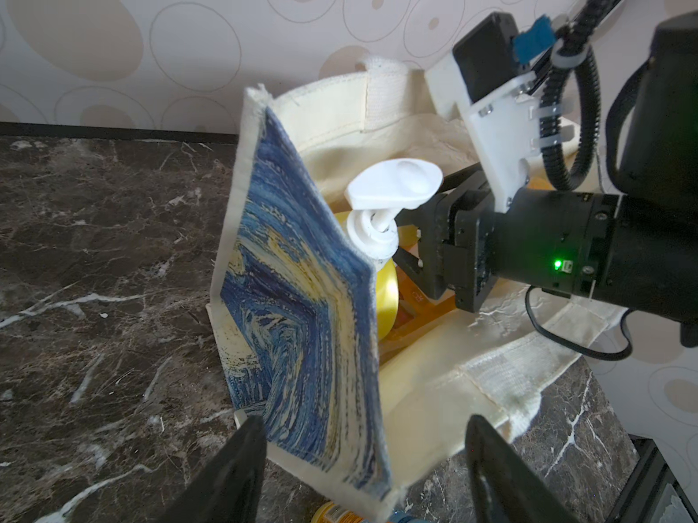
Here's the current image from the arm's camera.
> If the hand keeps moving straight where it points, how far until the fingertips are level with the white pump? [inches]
2.8
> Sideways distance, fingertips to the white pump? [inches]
right 0.6
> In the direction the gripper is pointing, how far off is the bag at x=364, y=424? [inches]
0.2
